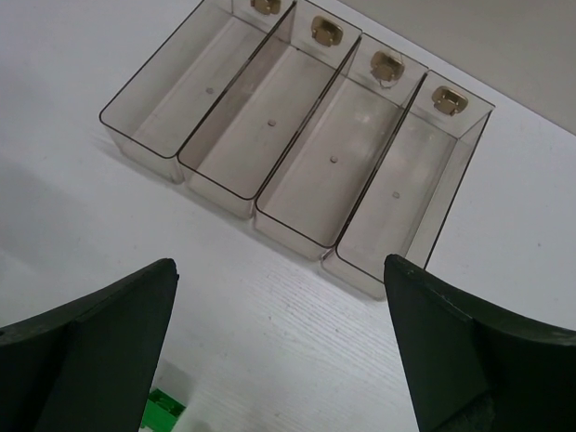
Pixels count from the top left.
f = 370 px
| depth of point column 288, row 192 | 15.1 in |
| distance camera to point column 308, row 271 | 14.2 in |
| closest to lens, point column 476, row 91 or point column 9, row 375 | Point column 9, row 375 |
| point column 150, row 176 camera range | 14.6 in |
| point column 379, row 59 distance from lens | 15.8 in |
